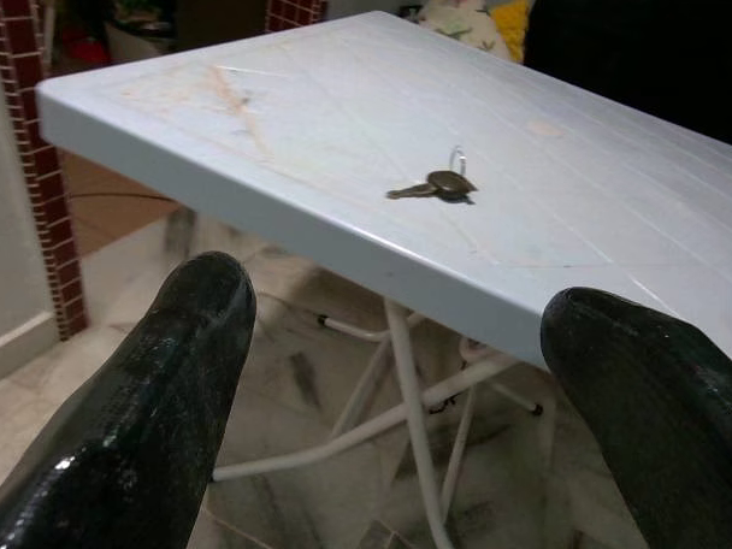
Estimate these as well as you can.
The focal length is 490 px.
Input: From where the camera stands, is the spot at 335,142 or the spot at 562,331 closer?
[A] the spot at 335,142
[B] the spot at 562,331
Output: [B] the spot at 562,331
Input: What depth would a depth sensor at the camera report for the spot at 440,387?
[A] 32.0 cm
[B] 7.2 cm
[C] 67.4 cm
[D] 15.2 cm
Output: [C] 67.4 cm
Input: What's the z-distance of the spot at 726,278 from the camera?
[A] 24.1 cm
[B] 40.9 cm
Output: [B] 40.9 cm
